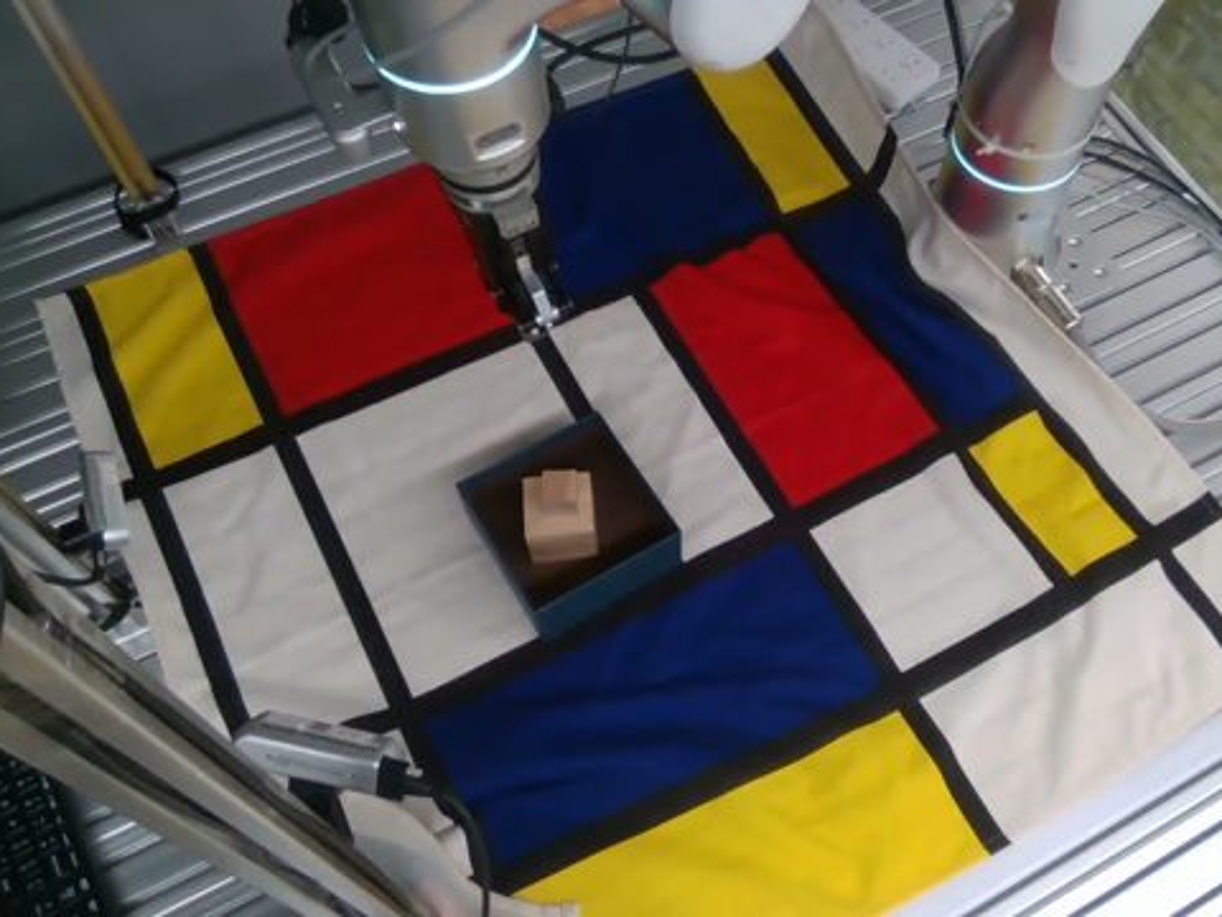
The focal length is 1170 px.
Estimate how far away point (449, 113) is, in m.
0.683
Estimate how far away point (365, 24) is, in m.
0.638
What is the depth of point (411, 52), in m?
0.641
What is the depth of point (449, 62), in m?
0.647
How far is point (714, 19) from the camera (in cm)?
60.2
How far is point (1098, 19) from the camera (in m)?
0.894
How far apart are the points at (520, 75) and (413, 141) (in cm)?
8.4
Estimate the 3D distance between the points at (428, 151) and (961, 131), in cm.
55.6
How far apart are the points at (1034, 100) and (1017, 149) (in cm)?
5.7
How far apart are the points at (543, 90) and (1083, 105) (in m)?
0.504
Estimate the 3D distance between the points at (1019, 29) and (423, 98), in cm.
51.6
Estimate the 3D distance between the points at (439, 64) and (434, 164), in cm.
9.0
